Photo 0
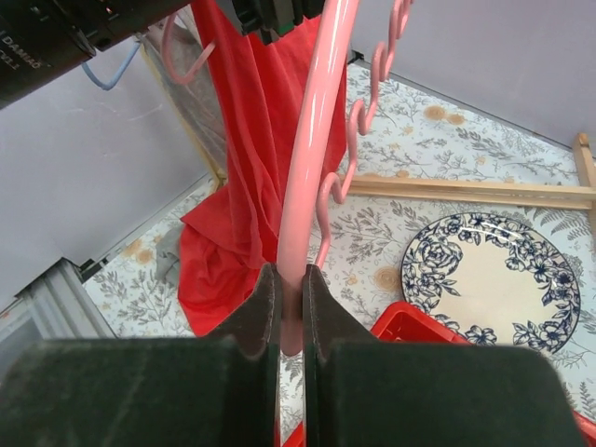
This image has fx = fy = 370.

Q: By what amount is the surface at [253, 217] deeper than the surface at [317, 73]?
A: Around 259 mm.
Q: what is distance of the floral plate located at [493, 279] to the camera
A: Around 493 mm.
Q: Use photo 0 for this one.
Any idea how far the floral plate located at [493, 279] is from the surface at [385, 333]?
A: Around 187 mm.
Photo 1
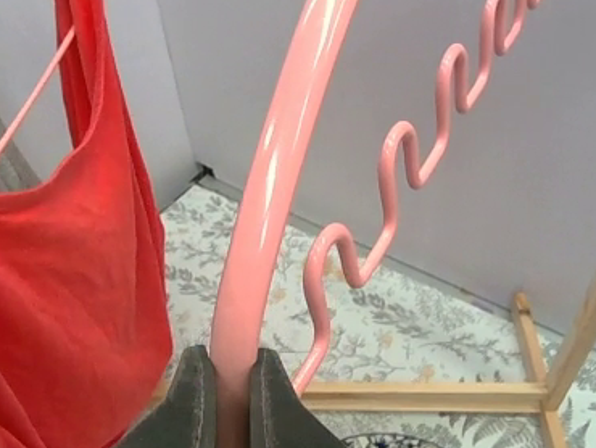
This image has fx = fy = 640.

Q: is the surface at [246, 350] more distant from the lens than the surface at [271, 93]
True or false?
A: False.
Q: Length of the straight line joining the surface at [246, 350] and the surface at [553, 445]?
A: Around 553 mm.
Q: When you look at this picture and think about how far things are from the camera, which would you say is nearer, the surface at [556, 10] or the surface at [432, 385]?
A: The surface at [556, 10].
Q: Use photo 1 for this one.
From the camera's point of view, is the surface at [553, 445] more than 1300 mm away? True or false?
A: False.
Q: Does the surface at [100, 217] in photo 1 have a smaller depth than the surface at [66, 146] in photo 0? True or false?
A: True.
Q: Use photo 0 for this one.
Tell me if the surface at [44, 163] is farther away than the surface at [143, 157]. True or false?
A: False.
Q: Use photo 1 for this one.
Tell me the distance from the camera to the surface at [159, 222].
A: Around 561 mm.
